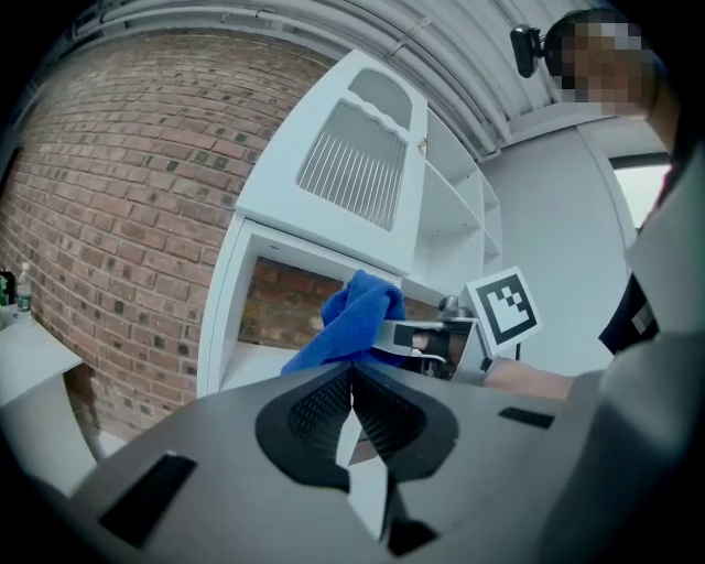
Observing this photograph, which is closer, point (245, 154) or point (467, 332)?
point (467, 332)

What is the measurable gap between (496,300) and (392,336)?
3.78 inches

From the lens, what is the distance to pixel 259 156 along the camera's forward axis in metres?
0.440

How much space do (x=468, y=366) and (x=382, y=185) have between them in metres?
0.304

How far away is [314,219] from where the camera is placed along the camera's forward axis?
218 mm

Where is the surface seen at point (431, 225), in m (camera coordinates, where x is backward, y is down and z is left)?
(-0.644, -0.237, -0.334)

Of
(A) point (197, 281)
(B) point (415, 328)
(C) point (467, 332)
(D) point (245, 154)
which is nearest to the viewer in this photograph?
(C) point (467, 332)

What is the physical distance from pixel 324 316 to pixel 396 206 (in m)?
0.240

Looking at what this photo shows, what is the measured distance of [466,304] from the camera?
0.133m

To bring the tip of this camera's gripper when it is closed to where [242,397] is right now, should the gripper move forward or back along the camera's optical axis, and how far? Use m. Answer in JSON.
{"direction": "back", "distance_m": 0.054}

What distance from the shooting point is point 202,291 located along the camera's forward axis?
383 millimetres

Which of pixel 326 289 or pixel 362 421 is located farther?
pixel 326 289

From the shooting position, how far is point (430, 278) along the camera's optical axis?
2.267 ft

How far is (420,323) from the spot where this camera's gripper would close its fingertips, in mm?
63

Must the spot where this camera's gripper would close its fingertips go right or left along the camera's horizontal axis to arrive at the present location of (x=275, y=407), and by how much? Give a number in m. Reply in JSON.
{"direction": "left", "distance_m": 0.038}

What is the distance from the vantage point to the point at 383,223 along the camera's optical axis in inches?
11.05

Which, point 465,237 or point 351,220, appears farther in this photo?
point 465,237

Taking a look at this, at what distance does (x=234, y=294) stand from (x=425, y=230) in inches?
29.27

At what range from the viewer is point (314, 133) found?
0.211 metres

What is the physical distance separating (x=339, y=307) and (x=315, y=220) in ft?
0.404

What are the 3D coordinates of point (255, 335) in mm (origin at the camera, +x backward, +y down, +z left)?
(-456, 167, 298)

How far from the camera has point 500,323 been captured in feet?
0.351

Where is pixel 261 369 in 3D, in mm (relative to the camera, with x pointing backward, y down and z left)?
(-284, 175, 179)

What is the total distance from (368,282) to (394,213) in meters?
0.204

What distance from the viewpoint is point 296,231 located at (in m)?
0.217

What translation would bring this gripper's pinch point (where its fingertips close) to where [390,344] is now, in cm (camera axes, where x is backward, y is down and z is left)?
(-3.4, 0.4, -2.7)

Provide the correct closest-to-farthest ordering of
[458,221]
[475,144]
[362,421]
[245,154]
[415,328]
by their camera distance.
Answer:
[362,421]
[415,328]
[245,154]
[458,221]
[475,144]
